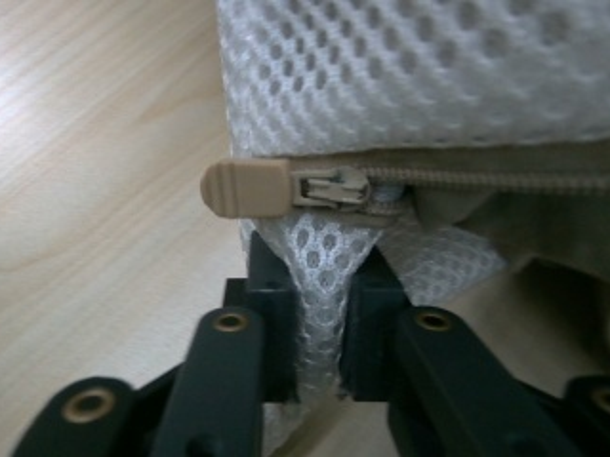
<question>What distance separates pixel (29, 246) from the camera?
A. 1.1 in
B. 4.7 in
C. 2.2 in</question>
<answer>B</answer>
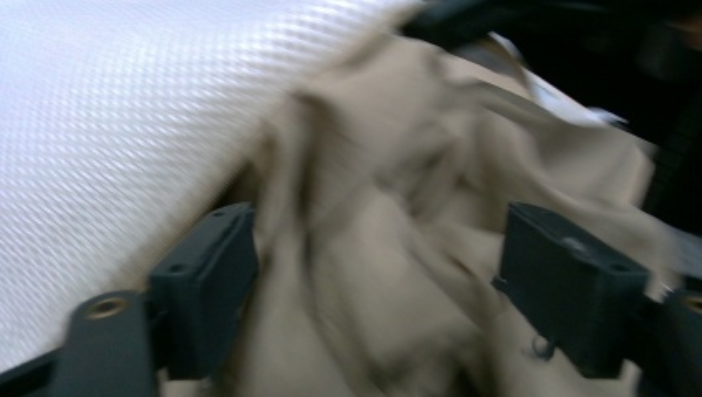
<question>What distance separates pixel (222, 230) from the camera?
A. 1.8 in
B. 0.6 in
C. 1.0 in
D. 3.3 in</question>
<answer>D</answer>
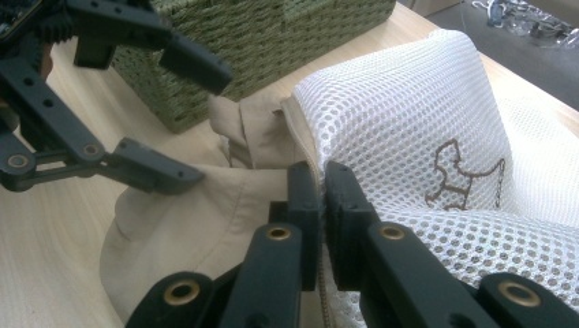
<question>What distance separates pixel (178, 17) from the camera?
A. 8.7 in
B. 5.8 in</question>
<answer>A</answer>
